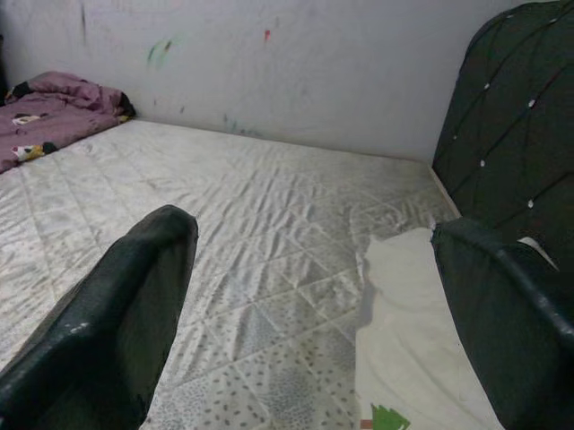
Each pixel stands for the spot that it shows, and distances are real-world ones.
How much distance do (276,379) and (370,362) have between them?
0.513 feet

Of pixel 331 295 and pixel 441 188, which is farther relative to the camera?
pixel 441 188

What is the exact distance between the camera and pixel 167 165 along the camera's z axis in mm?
1177

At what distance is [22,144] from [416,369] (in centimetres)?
127.8

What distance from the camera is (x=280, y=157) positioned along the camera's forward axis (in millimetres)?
1349

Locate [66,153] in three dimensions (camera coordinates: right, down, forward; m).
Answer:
(-0.720, -0.186, 1.192)

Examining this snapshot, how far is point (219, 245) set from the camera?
0.823 m

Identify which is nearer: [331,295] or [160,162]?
[331,295]

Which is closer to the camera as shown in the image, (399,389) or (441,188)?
(399,389)

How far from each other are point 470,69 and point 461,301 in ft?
4.322

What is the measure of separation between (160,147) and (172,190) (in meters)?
0.357

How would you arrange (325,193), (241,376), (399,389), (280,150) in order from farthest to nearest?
(280,150), (325,193), (241,376), (399,389)

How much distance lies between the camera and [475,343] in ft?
0.274

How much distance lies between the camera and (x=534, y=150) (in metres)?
0.763

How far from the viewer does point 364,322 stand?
55.3cm

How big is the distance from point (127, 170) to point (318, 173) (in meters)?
0.610

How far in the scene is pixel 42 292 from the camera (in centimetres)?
64.4

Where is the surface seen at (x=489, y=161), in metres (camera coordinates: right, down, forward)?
(0.529, -0.128, 0.955)

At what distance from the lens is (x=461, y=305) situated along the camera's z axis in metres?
0.090

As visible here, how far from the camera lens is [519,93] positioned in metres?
0.857

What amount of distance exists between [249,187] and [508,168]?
67.9 centimetres

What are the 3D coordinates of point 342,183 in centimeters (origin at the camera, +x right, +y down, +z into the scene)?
(18.0, -9.0, 120.1)

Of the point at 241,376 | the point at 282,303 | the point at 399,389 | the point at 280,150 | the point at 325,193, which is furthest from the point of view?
the point at 280,150
